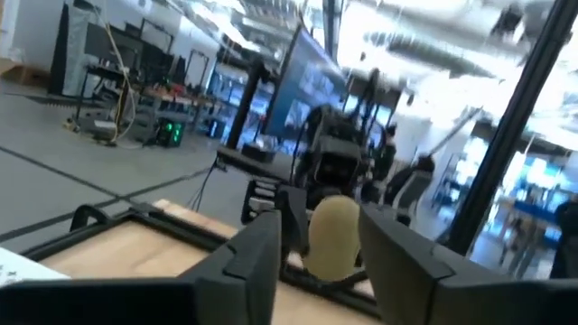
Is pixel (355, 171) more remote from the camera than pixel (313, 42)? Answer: no
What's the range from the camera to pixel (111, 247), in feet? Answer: 1.9 feet
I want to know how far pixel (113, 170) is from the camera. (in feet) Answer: 10.5 feet
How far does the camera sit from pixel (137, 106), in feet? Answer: 14.8 feet
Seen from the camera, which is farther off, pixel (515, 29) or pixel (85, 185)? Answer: pixel (515, 29)
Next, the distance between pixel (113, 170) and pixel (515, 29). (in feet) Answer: 15.7 feet
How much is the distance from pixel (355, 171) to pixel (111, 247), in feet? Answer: 1.7 feet
